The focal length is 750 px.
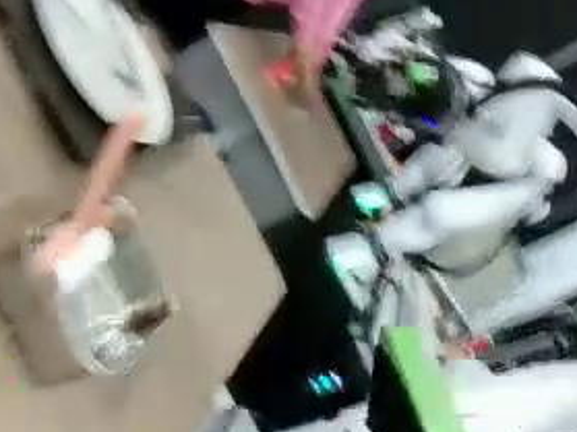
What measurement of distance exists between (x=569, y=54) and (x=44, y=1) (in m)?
4.143

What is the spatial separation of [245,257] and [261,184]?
1.092 m

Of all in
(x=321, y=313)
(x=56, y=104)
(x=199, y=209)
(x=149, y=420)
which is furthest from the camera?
(x=321, y=313)

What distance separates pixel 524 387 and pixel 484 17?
391.1 cm

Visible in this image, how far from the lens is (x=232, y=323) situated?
36.62 inches

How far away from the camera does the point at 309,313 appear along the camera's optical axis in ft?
7.098

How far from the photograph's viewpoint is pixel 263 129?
6.788 ft

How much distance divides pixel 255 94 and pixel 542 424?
1438mm

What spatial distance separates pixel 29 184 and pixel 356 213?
2038mm

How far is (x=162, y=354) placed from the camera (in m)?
0.730

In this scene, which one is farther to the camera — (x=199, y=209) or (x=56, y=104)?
(x=199, y=209)

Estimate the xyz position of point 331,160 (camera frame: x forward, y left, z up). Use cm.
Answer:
(261.5, -15.4, 19.2)

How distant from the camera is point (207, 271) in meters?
0.930

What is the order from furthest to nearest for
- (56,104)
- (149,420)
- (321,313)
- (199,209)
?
(321,313) > (199,209) > (56,104) > (149,420)

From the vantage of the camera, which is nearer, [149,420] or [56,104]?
[149,420]

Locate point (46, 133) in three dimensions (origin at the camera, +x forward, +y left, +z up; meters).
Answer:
(0.706, 0.236, 0.080)

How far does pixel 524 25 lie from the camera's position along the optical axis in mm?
4378

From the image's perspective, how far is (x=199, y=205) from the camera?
0.998 meters

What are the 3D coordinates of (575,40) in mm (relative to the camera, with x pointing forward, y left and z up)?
(4314, -1794, 1022)

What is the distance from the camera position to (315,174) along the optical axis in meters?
2.312

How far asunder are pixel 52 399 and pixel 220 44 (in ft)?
5.228

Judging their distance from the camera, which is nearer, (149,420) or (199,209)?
(149,420)

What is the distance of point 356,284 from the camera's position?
2149 millimetres
